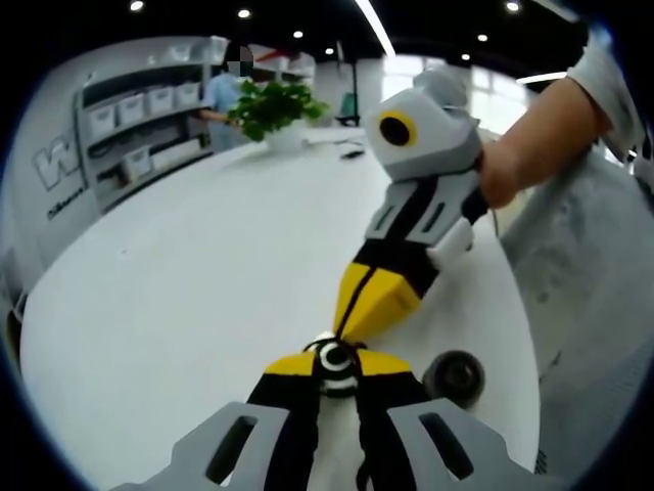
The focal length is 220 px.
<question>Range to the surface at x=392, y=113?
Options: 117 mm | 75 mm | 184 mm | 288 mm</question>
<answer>117 mm</answer>
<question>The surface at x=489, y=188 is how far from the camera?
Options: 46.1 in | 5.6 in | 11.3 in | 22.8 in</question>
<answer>5.6 in</answer>
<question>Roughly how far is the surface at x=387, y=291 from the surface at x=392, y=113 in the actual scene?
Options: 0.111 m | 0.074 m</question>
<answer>0.111 m</answer>
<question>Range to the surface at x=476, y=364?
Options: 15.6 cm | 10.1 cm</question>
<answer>10.1 cm</answer>
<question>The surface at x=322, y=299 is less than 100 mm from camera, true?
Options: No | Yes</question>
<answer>No</answer>
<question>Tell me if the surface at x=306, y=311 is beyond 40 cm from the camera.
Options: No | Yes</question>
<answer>No</answer>
